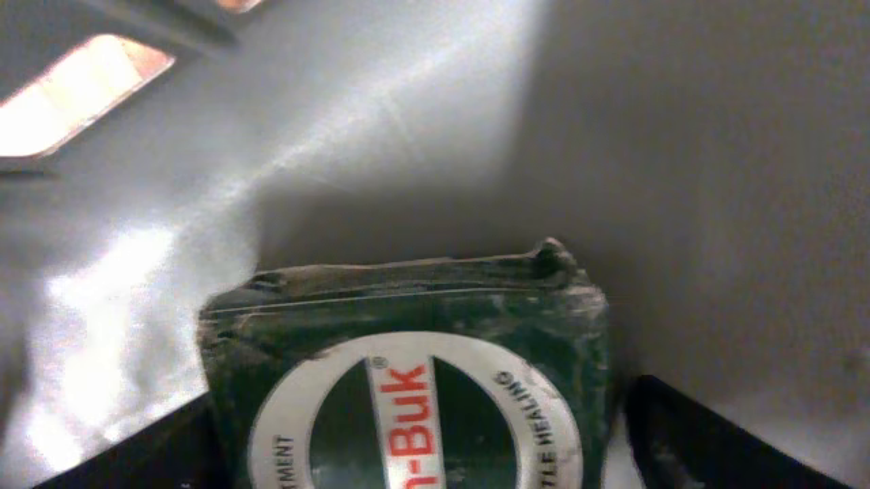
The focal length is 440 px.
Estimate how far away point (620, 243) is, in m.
0.092
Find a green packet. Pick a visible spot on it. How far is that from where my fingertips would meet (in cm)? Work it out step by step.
Where the fingertips would meet: at (434, 401), depth ≈ 9.5 cm
Green packet: at (405, 374), depth ≈ 7.4 cm
Forward = object depth - fingertip depth = 7.4 - 9.5 = -2.1 cm
Right of the fingertips ≈ -0.4 cm
Down from the fingertips ≈ -1.2 cm
Straight-line distance = sqrt(forward^2 + right^2 + down^2) = sqrt((-2.1)^2 + (-0.4)^2 + (-1.2)^2) = 2.5 cm
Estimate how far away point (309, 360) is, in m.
0.073
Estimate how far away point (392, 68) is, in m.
0.083
